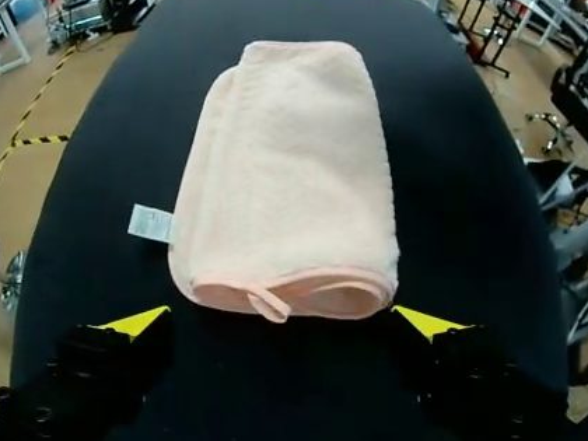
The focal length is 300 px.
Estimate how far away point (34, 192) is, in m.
1.116
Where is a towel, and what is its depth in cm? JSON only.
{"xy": [286, 175], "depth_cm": 26.7}
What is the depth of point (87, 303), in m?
0.240
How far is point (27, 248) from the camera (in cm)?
97.8
